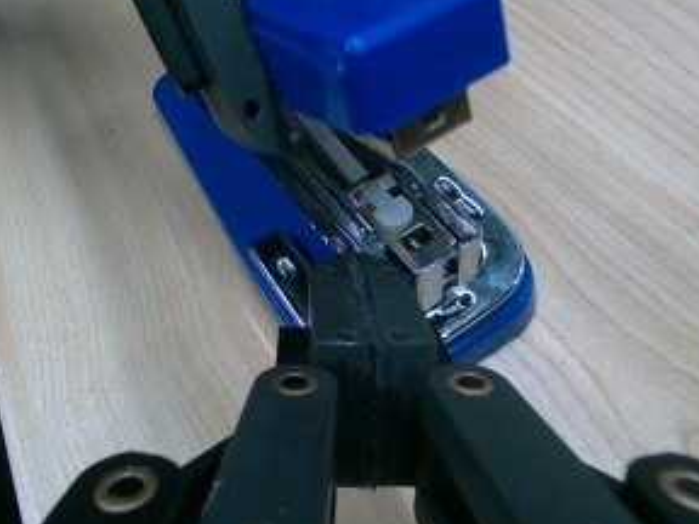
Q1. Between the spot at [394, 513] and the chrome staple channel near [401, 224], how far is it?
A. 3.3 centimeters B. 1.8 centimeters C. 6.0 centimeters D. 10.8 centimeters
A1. C

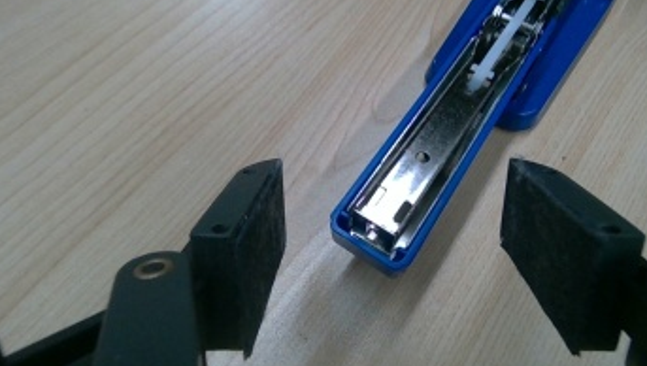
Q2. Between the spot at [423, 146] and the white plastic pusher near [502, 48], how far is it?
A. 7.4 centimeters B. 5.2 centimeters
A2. B

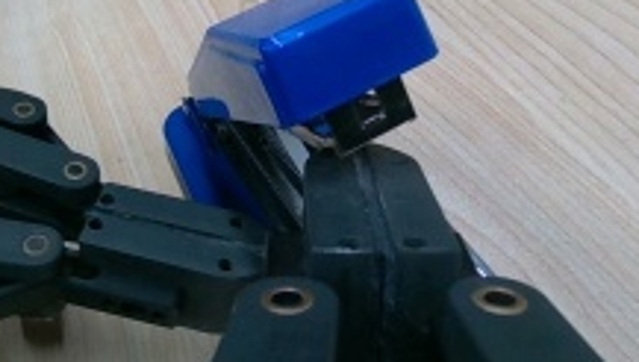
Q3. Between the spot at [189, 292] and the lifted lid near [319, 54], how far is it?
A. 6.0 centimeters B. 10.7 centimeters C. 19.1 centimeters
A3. A

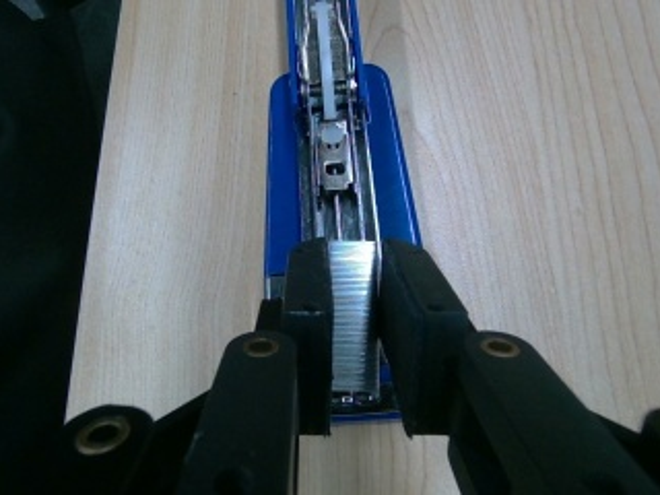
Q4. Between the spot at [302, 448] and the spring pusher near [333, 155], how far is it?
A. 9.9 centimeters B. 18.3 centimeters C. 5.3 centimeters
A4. A

